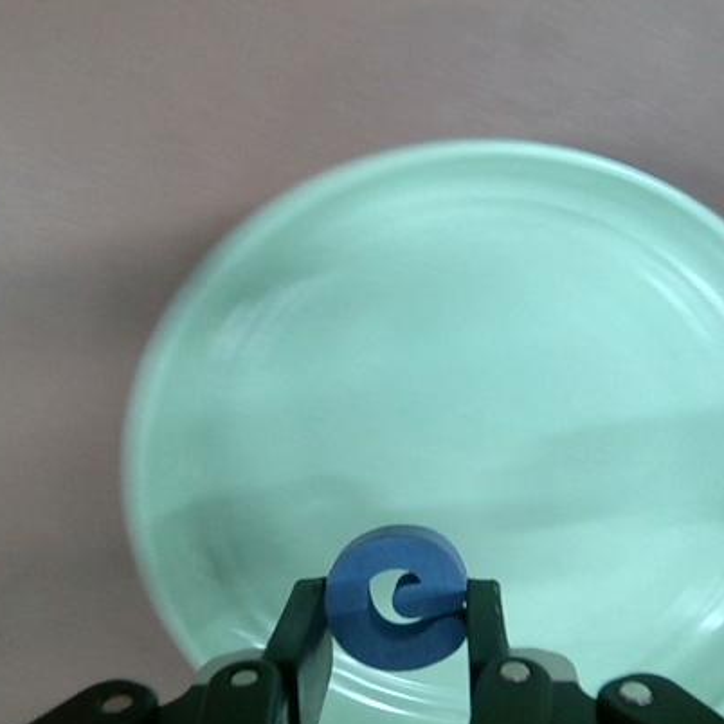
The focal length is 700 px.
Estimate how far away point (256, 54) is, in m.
0.188
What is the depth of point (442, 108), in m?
0.191
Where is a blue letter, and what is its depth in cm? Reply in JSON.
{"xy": [395, 597], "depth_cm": 14.5}
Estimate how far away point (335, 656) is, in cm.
22.5
